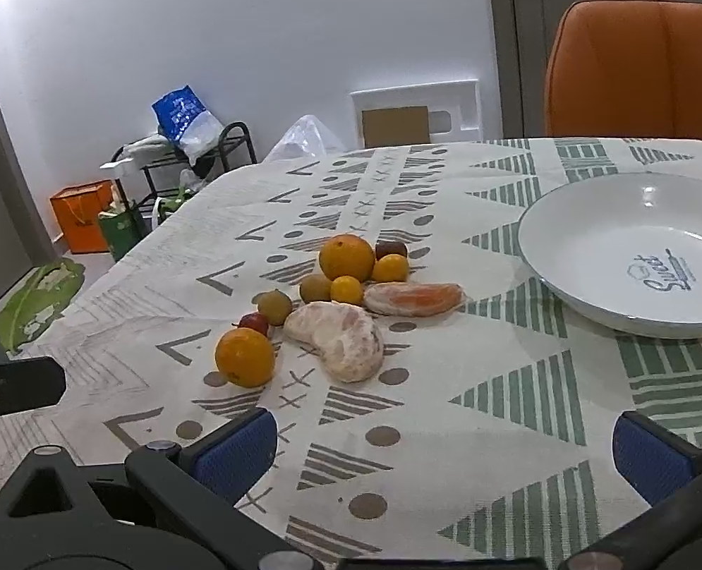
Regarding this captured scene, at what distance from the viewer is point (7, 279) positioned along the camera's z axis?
2484 millimetres

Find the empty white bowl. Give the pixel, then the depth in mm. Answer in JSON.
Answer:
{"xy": [660, 252], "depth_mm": 353}

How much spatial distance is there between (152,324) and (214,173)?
1792 millimetres

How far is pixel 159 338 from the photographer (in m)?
0.414

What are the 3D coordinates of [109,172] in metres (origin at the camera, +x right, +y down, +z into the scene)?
(-1.097, -0.491, 2.144)

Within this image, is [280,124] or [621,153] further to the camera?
[280,124]

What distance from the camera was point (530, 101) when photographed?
1685 mm

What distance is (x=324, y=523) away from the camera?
0.794ft

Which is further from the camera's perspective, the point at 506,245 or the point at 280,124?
the point at 280,124

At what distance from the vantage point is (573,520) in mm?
207

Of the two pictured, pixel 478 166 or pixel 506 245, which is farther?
pixel 478 166

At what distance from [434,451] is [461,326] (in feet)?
0.343

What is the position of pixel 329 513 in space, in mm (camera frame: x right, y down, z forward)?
(-14, 113, 246)

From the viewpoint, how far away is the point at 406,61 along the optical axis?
5.730 feet

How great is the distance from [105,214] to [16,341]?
28.50 inches

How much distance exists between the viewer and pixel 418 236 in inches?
17.74

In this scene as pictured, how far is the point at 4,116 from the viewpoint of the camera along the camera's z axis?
2250 mm

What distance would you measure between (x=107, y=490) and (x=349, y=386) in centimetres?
24.6
